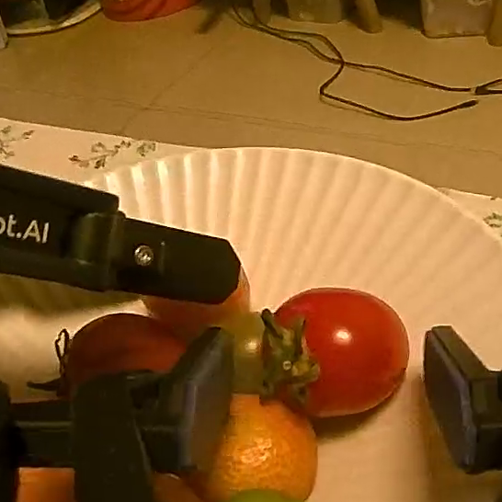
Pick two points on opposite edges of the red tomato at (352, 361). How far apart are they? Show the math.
Actual size ≈ 3.2 cm
Opposite edges: (329, 288), (368, 410)
Apparent size = √((368 − 329)² + (410 − 288)²) = 128 px
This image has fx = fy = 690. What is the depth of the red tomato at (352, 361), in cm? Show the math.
Distance = focal length × actual size ÷ apparent size = 690 × 3.2 ÷ 128 = 17.2 cm
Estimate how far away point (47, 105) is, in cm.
116.4
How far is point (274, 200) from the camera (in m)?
0.237
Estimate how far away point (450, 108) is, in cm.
97.4
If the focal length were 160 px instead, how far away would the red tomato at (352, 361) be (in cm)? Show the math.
Distance = focal length × actual size ÷ apparent size = 160 × 3.2 ÷ 128 = 4.0 cm
